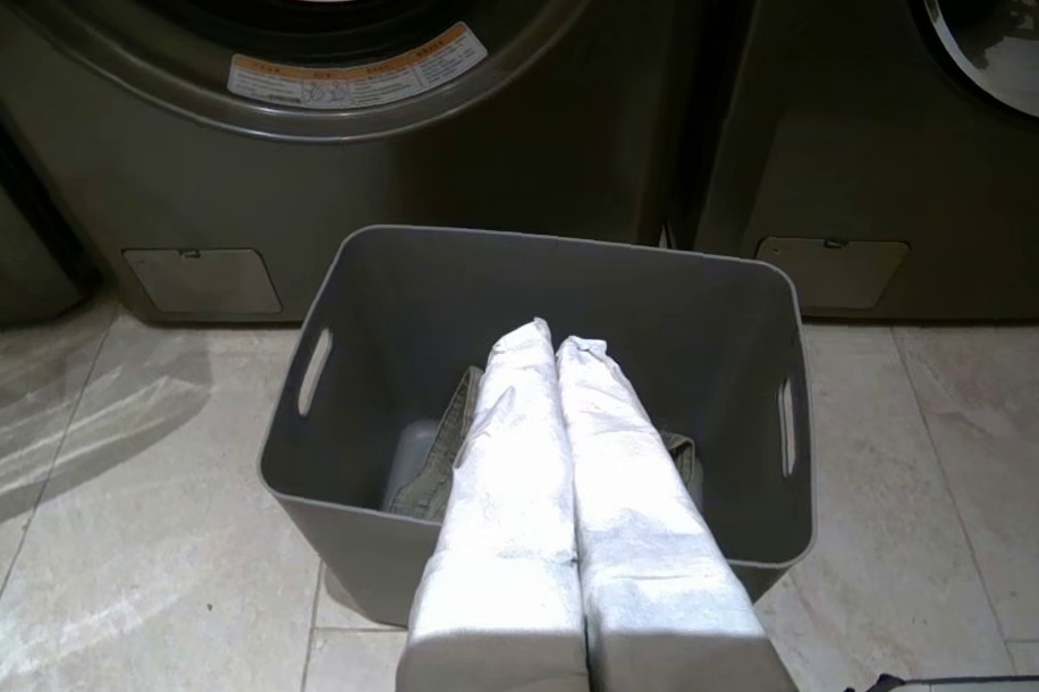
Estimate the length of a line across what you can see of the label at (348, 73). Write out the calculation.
Actual size ~ 23.8 cm
Edge pixels: (230, 91), (487, 54)
Size in the image = sqrt((487 - 230)**2 + (91 - 54)**2) = 260 px
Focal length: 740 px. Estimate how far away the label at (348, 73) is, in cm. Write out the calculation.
Depth = focal length * actual size / size in the image = 740 * 23.8 / 260 = 67.7 cm
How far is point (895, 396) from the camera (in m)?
0.85
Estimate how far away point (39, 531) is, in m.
0.79
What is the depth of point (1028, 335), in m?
0.89
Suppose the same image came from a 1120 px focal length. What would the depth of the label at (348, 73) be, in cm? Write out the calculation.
Depth = focal length * actual size / size in the image = 1120 * 23.8 / 260 = 102.5 cm
